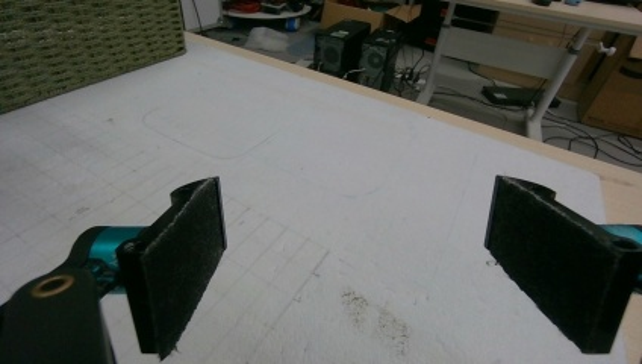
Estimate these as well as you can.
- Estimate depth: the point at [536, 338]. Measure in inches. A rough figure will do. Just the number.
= 8
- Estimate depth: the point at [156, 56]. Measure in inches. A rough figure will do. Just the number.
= 19
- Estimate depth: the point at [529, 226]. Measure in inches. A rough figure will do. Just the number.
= 3
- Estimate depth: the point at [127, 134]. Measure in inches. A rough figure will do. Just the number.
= 14
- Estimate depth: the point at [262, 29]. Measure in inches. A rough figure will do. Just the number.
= 103
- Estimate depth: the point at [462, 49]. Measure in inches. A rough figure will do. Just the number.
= 68
